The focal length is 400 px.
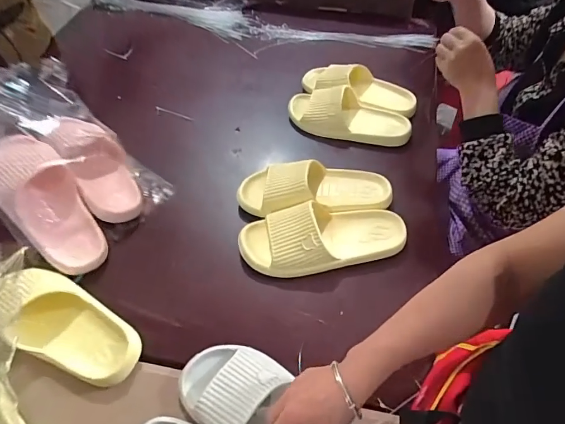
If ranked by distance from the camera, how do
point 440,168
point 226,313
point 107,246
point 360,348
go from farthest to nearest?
point 440,168 → point 107,246 → point 226,313 → point 360,348

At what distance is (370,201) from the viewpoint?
67.9cm

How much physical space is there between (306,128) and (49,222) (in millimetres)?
469

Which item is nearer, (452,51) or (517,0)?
(452,51)

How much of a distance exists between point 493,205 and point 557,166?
0.355 feet

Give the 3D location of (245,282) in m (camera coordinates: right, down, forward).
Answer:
(-0.055, 0.109, 0.622)

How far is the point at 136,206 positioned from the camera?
2.300 feet

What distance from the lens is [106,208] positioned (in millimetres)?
679

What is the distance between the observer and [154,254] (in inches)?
26.23

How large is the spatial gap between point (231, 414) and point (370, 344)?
0.183m

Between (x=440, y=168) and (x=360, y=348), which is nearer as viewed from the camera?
(x=360, y=348)

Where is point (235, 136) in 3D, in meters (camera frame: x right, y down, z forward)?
(-0.094, -0.154, 0.811)

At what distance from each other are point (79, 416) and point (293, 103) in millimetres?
616

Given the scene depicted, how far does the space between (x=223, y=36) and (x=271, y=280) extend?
705 mm

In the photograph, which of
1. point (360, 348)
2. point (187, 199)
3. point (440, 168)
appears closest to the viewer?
point (360, 348)

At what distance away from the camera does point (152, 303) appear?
609 mm

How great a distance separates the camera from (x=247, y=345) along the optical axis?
21.96 inches

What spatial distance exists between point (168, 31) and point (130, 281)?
0.733 m

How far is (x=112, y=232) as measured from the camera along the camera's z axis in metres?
0.677

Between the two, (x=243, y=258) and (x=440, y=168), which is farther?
(x=440, y=168)

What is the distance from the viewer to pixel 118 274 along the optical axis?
2.109 feet

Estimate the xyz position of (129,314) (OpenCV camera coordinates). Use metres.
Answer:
(-0.222, 0.148, 0.597)

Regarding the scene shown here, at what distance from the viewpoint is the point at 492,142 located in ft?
2.007
